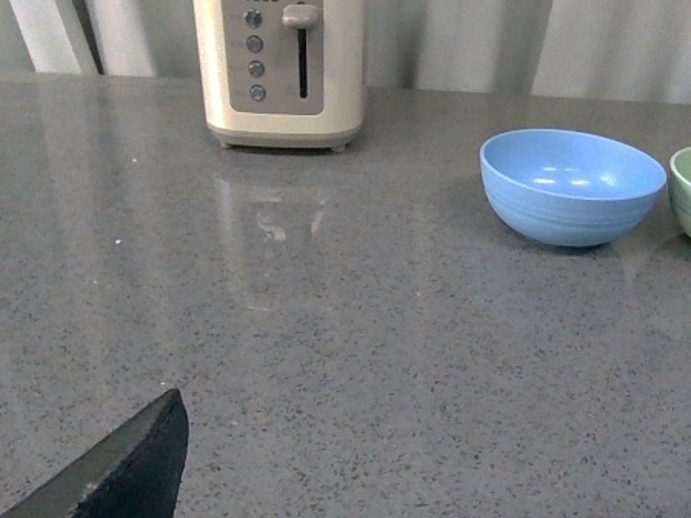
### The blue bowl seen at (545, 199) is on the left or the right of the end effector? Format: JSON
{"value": "right"}

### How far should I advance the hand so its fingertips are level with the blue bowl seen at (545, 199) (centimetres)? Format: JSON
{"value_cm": 29}

